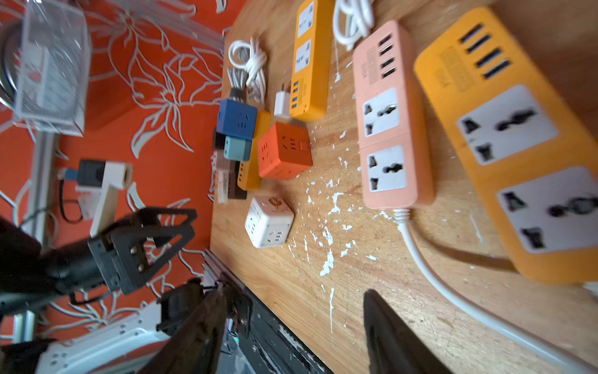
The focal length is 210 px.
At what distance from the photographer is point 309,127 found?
1.064 feet

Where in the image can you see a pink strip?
(391, 130)

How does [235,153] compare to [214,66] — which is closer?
[235,153]

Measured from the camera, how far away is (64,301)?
565 mm

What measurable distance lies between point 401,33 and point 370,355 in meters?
0.227

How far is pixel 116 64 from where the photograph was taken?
0.631 meters

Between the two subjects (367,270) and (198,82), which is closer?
(367,270)

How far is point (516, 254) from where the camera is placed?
0.116 metres

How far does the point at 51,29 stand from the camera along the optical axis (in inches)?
18.06

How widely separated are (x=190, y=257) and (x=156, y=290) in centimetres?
13.3

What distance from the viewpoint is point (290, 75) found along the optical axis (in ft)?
1.248

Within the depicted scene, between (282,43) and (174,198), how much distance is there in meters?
0.578

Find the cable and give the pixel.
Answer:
(419, 259)

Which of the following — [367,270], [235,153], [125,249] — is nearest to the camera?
[367,270]

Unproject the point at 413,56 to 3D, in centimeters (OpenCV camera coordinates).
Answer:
(11.3, -10.9, 19.5)

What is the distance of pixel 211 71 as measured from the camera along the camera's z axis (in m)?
0.797

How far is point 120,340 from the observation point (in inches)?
15.35

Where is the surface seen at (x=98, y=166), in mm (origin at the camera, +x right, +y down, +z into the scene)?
(-249, -19, 268)

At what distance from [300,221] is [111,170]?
26.1 cm
